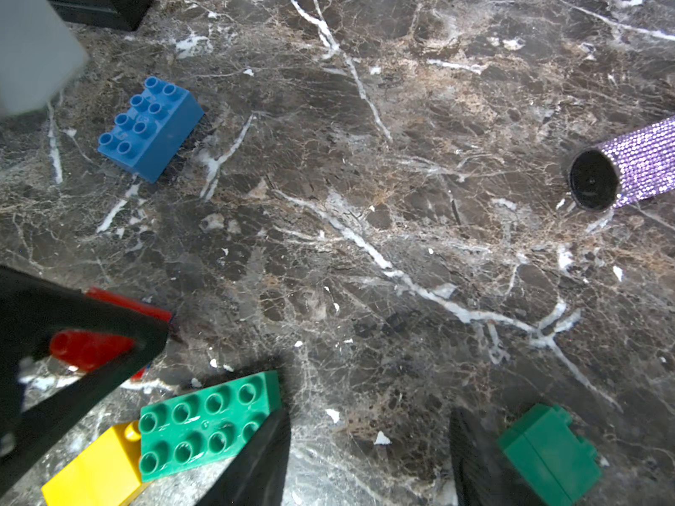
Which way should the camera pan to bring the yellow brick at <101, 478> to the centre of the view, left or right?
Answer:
Left.
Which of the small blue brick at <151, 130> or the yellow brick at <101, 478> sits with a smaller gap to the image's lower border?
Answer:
The yellow brick.
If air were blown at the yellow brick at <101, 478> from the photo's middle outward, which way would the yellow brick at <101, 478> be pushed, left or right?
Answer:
Left.
